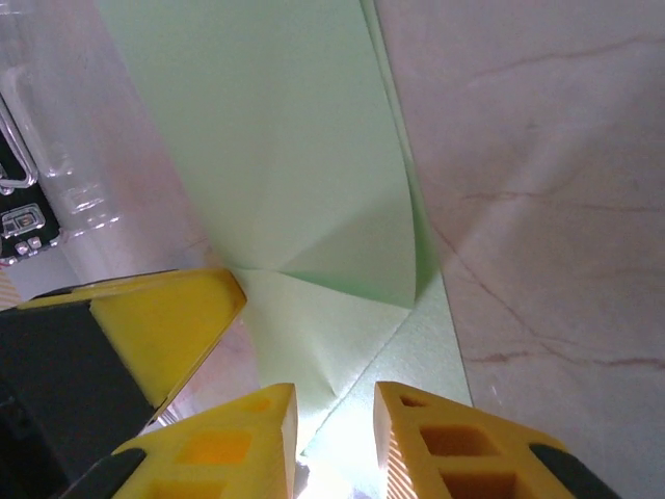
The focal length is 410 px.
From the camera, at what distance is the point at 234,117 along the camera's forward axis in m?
0.100

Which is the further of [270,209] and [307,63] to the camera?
[270,209]

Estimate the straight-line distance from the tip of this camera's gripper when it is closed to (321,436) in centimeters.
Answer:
7.4

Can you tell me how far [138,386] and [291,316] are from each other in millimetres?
47

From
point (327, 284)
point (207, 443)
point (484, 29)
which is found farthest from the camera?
point (327, 284)

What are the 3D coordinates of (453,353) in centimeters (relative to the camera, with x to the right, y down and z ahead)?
(2.5, 2.1, 8.2)

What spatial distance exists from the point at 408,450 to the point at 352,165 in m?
0.050

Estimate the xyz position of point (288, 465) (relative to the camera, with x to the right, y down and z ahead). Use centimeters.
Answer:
(-0.8, 4.3, 8.1)

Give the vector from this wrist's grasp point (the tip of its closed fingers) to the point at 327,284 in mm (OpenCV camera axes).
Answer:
(-1, -27, 10)

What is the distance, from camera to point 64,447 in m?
0.112

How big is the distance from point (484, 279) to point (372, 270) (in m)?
0.026

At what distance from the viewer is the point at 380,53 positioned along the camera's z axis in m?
0.062

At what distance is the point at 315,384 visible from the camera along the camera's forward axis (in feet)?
0.452

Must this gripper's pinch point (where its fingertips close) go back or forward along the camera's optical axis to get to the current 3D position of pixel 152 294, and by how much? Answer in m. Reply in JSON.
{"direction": "forward", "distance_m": 0.025}

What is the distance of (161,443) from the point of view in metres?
0.066

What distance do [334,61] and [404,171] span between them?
0.073 feet

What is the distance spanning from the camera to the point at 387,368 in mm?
101

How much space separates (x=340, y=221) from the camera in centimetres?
8.8

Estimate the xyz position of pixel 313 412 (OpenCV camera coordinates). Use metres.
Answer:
(-0.005, 0.060, 0.151)

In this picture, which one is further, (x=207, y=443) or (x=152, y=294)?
(x=152, y=294)

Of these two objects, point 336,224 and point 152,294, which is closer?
point 336,224

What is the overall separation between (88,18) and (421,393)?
0.513 ft

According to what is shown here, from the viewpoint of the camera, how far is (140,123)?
145 millimetres

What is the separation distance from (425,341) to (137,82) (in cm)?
12.0

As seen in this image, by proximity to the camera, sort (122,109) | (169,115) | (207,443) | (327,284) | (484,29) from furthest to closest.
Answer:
(122,109) → (169,115) → (327,284) → (207,443) → (484,29)

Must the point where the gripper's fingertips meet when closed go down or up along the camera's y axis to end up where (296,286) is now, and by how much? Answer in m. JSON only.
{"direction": "up", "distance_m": 0.025}

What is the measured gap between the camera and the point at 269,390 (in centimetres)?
8.5
